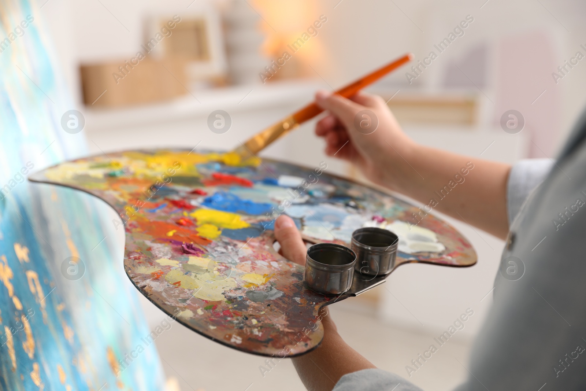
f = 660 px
Width-wise, the metal paint cup at (330, 268) comes in at 32 millimetres.
Of the paintbrush and the metal paint cup at (330, 268), the camera is closer to the metal paint cup.
